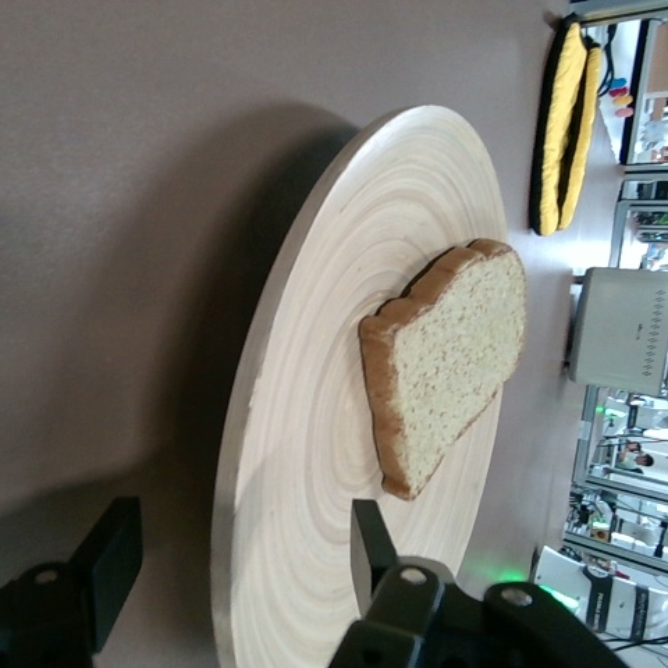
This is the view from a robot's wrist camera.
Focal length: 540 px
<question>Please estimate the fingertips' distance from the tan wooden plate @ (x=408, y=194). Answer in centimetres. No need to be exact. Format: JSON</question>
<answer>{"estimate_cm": 17}</answer>
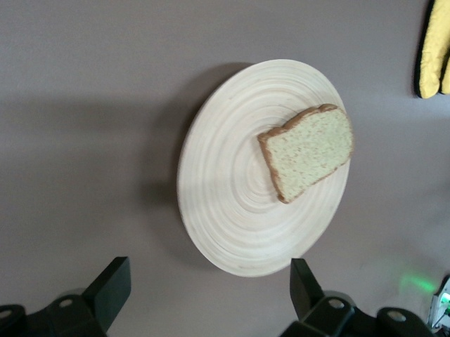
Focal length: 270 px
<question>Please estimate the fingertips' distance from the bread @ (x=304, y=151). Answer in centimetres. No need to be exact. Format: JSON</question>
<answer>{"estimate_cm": 29}</answer>
